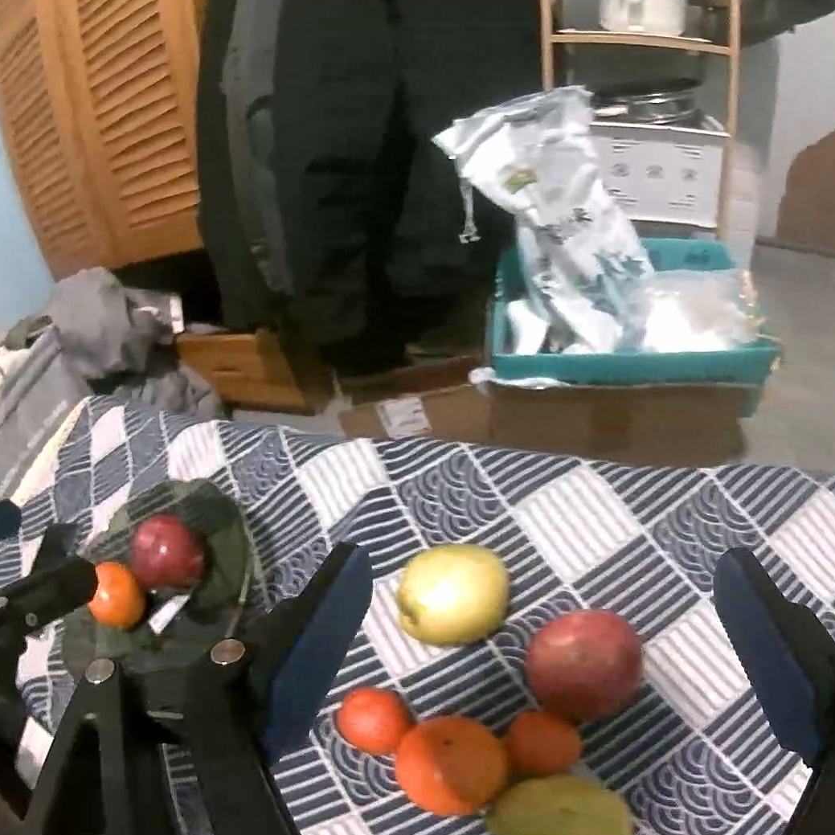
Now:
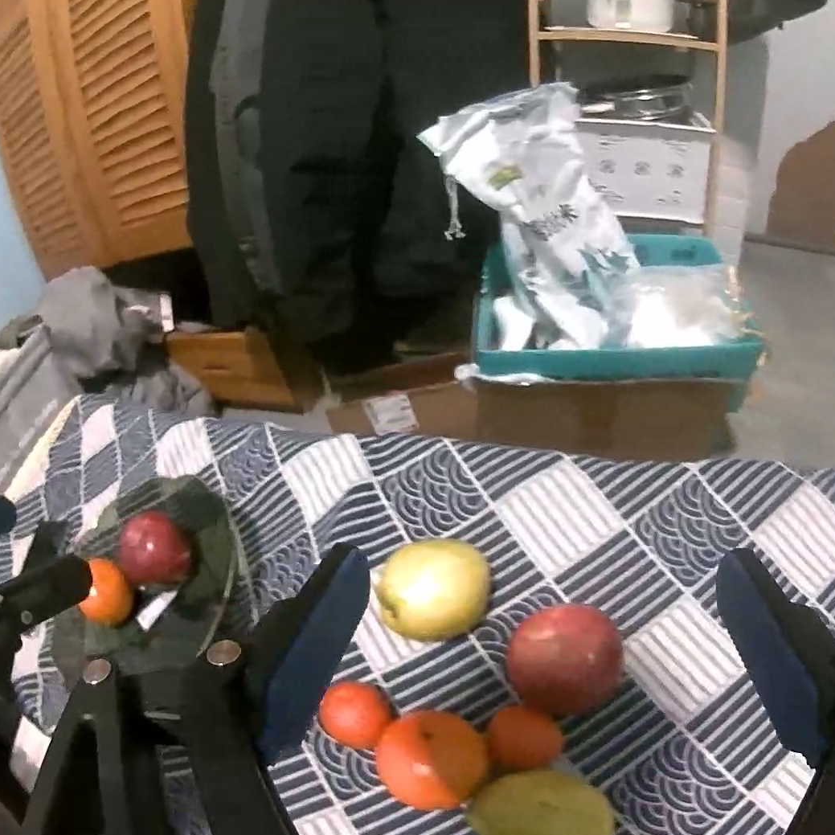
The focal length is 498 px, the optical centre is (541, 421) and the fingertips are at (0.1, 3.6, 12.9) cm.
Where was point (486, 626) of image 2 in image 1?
[505, 631]
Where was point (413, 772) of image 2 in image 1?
[432, 778]
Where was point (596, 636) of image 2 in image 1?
[615, 641]
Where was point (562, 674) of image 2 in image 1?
[579, 679]
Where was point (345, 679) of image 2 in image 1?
[362, 685]
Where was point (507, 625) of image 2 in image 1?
[526, 630]
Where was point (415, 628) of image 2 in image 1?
[434, 634]
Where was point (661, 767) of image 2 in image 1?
[678, 771]
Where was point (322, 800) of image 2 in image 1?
[339, 806]
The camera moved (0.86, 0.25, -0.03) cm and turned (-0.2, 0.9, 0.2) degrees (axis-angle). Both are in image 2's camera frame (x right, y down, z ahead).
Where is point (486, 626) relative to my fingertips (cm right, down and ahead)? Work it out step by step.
Same point in image 1: (505, 631)
Lens distortion: too large to triangulate
Depth by eye ≈ 33.6 cm
Right of the camera ≈ -3.9 cm
Down from the camera ≈ 14.8 cm
Offset = (right, down, depth) - fingertips = (-3.9, 14.8, 33.6) - (0.1, 3.6, 12.9) = (-4.0, 11.2, 20.7) cm
Between the fingers? no
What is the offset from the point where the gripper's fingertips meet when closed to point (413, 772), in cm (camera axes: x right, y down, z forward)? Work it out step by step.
Same point in image 1: (432, 778)
Lens distortion: too large to triangulate
Depth by eye ≈ 21.7 cm
Right of the camera ≈ -7.0 cm
Down from the camera ≈ 19.3 cm
Offset = (right, down, depth) - fingertips = (-7.0, 19.3, 21.7) - (0.1, 3.6, 12.9) = (-7.1, 15.7, 8.8) cm
Between the fingers? no
